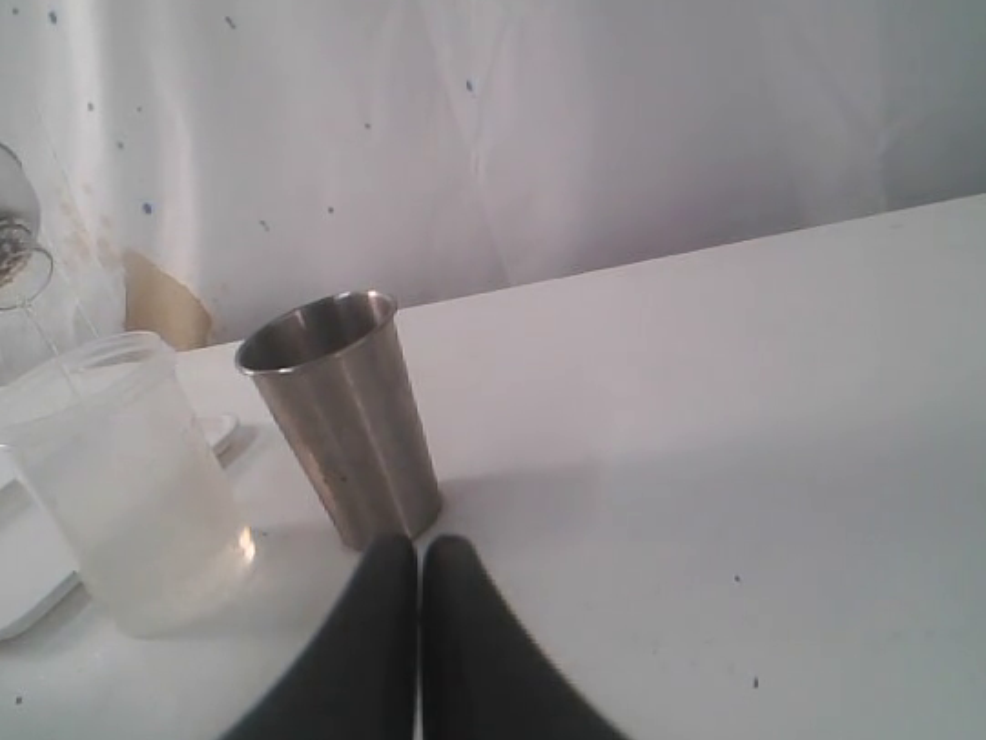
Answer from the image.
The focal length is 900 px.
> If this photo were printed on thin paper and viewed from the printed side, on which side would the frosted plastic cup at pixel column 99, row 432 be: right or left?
left
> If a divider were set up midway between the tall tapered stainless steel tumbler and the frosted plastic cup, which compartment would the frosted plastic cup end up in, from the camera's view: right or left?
left
